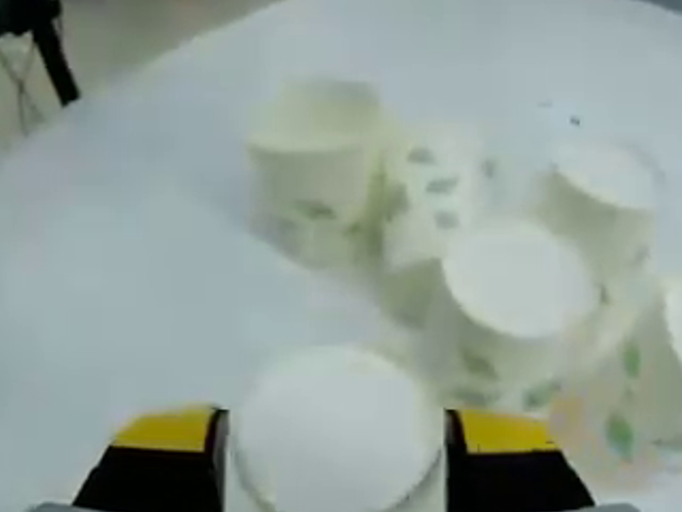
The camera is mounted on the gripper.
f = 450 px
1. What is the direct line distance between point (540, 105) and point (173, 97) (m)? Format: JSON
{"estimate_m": 0.362}
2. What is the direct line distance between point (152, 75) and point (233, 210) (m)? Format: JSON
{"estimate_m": 0.312}
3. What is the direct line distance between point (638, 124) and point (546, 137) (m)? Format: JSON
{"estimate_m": 0.106}
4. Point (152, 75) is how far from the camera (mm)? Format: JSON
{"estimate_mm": 485}
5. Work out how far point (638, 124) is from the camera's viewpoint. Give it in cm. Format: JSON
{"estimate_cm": 32.7}
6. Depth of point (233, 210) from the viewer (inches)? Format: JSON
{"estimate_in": 11.5}
